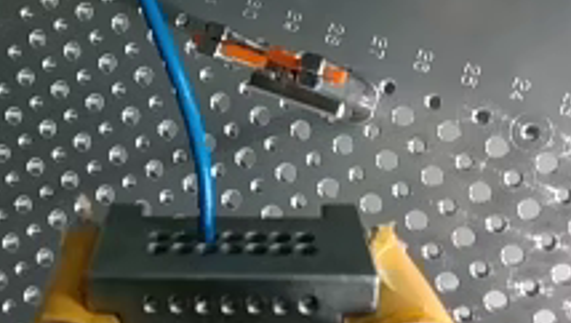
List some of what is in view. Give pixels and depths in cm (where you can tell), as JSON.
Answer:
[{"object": "thin blue cable", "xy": [156, 22]}, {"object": "orange-tipped clip", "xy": [286, 68]}, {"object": "dark connector", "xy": [230, 249], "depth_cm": 12.8}]

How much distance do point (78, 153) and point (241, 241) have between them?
0.268m

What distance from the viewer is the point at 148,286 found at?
0.396 feet

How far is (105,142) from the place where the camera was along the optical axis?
378 mm

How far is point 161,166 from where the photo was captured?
1.220 feet

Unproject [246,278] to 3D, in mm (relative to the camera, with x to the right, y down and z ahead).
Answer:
(-6, 18, 120)

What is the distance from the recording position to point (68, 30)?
38.2 centimetres

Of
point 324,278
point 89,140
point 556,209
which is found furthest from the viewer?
point 89,140

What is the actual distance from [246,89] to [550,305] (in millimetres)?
156

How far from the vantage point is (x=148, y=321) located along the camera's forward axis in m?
0.123

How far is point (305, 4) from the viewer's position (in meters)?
0.357

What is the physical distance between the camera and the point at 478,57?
1.122 feet

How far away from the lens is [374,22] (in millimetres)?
351

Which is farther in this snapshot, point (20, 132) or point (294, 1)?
point (20, 132)

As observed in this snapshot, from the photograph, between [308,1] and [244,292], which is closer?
[244,292]

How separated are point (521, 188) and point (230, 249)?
0.774 ft

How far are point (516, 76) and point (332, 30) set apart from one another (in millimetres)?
79

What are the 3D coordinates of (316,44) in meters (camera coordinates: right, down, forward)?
(0.014, -0.052, 0.356)
